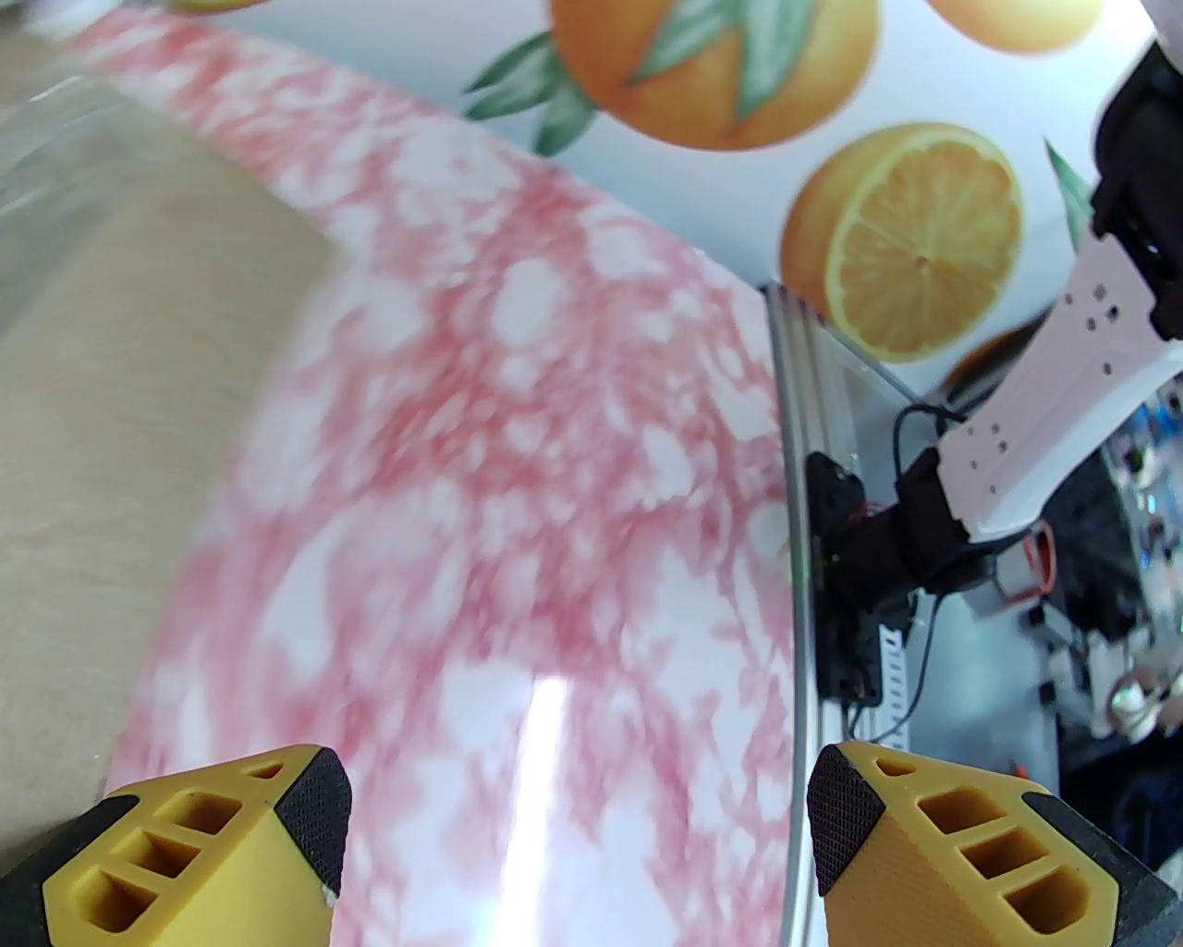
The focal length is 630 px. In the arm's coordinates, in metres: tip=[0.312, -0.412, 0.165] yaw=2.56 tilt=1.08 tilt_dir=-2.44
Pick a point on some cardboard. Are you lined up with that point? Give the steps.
Cardboard: pixel (133, 366)
Spot straight below the gripper: (357, 780)
Offset right in the picture: about -0.133 m
Offset up in the picture: about 0.155 m
Picture right, in the arm's axes = (cos(yaw), sin(yaw)) = (cos(2.56), sin(2.56)) = (-0.836, 0.549)
Picture up, in the arm's axes = (-sin(yaw), cos(yaw)) = (-0.549, -0.836)
Move = offset right * picture right + offset up * picture up = -0.133 * (-0.836, 0.549) + 0.155 * (-0.549, -0.836) = (0.026, -0.203) m
Target = tip + move = (0.312, -0.412) + (0.026, -0.203) = (0.338, -0.615) m
Length of the move = sqrt(0.026^2 + (-0.203)^2) = 0.205 m
Lined up (within 0.02 m)? 0.205 >= 0.02, so no
